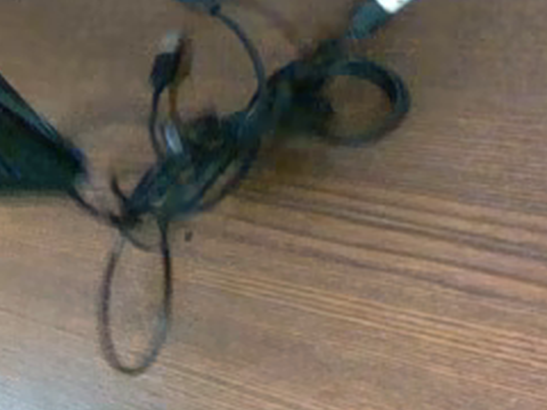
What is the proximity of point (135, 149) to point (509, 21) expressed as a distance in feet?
0.652

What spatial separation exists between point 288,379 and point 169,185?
0.122 metres

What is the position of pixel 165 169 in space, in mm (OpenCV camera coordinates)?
(-59, -19, 398)

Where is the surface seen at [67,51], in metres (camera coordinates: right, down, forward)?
(-0.131, -0.097, 0.456)

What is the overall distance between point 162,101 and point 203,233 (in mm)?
84

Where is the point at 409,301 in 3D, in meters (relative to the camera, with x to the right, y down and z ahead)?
(0.057, 0.042, 0.330)

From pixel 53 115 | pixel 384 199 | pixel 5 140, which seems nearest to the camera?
pixel 5 140

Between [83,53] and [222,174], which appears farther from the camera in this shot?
[83,53]

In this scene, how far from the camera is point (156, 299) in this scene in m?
0.383

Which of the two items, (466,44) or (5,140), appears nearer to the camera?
(5,140)

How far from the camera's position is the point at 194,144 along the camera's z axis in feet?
1.284

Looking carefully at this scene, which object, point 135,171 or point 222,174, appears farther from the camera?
point 135,171

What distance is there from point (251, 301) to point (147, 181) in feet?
0.309

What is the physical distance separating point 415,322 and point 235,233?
9.9cm

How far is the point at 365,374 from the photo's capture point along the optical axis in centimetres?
33.0

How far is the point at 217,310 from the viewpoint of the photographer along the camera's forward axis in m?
0.367

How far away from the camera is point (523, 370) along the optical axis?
0.306m

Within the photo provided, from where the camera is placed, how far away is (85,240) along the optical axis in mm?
412

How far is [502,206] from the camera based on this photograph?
32.6cm

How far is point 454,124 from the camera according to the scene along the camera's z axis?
34.4 cm

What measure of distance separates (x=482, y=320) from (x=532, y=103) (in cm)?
9.4

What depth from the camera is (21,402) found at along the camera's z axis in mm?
402

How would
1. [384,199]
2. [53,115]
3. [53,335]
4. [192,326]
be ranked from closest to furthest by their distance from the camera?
[384,199]
[192,326]
[53,335]
[53,115]
